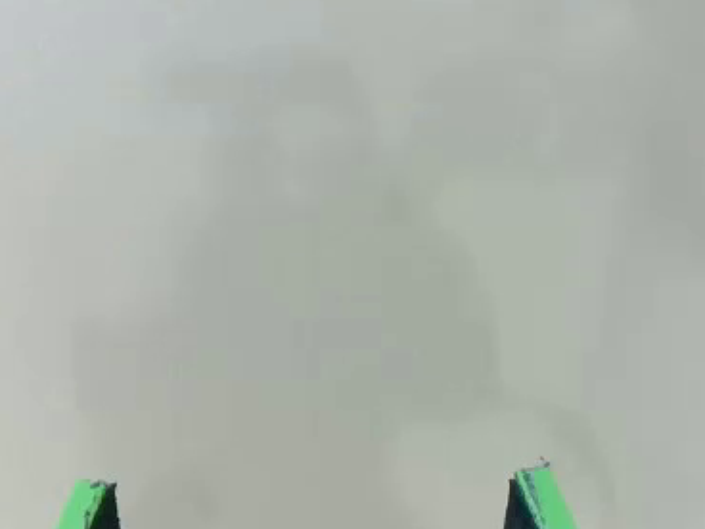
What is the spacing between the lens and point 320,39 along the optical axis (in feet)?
0.902

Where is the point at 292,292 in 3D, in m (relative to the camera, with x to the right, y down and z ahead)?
(-0.022, 0.010, 0.258)

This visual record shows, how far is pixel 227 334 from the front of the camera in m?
0.257

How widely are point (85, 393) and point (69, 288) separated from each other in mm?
43

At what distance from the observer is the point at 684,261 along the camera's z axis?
252 mm

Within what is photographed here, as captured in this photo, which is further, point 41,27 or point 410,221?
point 41,27

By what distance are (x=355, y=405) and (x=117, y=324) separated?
97 mm

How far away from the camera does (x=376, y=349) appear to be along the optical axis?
9.96 inches

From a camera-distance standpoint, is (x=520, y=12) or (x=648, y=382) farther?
(x=520, y=12)

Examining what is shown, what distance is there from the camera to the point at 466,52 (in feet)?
0.889

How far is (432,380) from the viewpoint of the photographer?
250 mm

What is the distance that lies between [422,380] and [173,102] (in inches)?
5.85

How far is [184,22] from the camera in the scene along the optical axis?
280mm

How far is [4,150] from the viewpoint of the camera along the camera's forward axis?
275mm

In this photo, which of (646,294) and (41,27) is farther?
(41,27)

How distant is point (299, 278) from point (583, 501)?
13.6cm

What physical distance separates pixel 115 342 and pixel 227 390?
4.8 cm

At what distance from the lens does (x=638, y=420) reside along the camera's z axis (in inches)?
9.58

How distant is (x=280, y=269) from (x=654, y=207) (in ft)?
0.485

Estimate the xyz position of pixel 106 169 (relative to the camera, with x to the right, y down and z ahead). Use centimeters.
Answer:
(-10.0, -3.9, 27.0)

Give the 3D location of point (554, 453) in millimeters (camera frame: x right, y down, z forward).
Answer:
(75, 69, 243)
